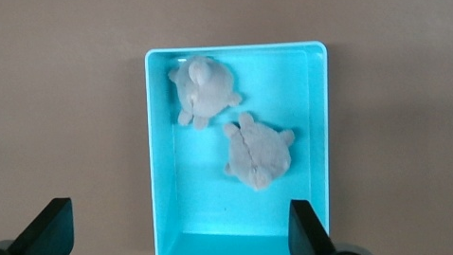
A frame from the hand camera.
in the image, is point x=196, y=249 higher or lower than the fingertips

Lower.

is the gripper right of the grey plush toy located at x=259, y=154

No.

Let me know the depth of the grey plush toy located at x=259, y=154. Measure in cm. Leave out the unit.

52.4

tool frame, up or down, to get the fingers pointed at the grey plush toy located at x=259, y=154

down

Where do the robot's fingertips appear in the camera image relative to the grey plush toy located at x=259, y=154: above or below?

Below.

